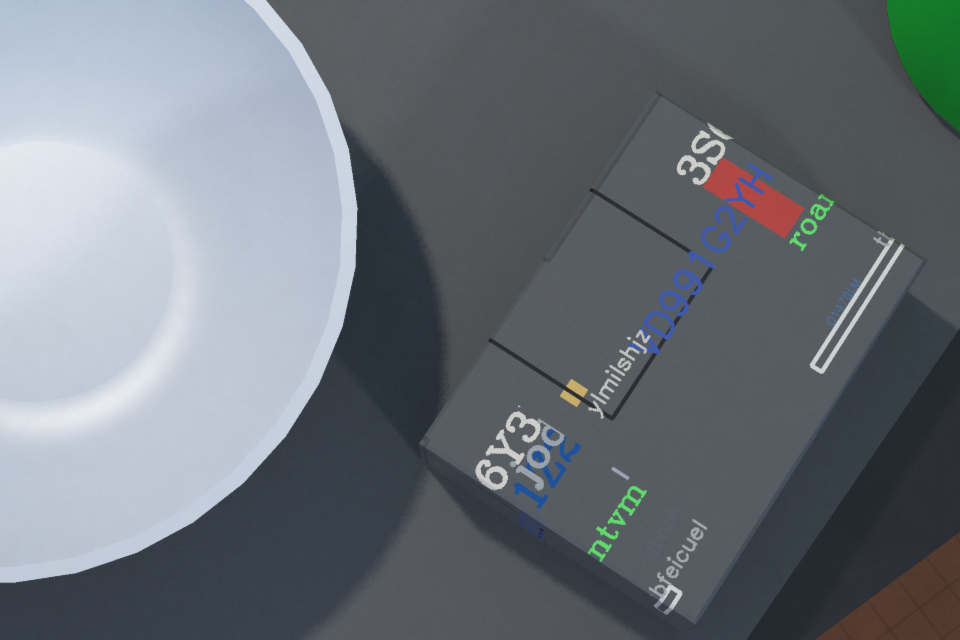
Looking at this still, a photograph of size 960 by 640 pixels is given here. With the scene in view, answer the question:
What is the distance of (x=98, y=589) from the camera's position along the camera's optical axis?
18.07 inches

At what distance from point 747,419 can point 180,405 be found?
0.383 ft

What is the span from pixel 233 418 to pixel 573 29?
0.379 ft

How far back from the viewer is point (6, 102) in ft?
1.561

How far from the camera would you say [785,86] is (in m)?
0.482

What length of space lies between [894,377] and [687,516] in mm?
63

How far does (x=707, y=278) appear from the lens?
17.54 inches

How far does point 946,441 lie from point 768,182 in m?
0.069

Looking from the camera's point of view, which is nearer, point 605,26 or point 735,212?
point 735,212

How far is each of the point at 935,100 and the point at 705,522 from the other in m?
0.108

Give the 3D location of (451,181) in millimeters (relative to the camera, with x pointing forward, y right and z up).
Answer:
(477, -6, 30)

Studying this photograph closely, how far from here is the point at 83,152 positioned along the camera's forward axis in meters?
0.474

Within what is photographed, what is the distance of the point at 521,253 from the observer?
474 millimetres

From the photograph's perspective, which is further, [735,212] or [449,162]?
[449,162]

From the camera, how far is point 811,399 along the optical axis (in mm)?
441

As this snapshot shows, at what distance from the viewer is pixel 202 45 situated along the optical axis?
0.461 meters

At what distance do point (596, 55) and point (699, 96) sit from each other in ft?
0.079

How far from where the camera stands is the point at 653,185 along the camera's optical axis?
450mm

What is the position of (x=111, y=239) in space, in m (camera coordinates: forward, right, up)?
(0.470, -0.078, 0.017)

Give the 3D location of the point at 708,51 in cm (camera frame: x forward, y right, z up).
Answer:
(48.3, 5.0, 5.9)
